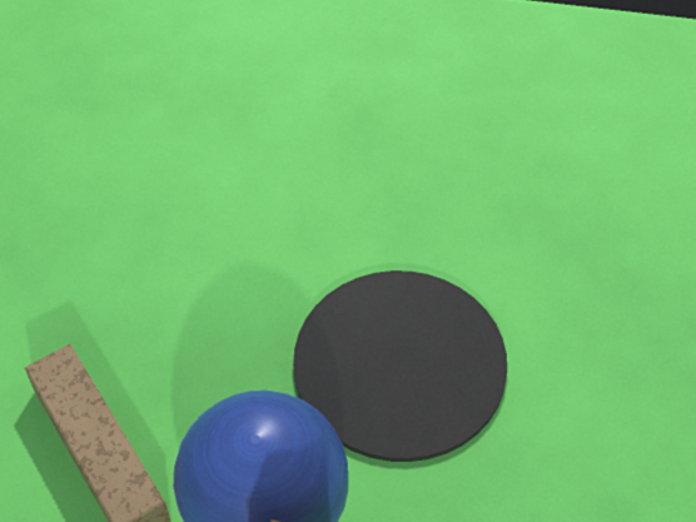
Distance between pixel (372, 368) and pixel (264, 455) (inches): 4.0 inches
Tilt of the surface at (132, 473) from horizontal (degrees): 0°
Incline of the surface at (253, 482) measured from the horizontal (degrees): 25°
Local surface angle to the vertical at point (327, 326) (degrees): 90°
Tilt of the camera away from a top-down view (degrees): 34°
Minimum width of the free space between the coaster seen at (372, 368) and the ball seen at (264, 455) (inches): 0.7 inches
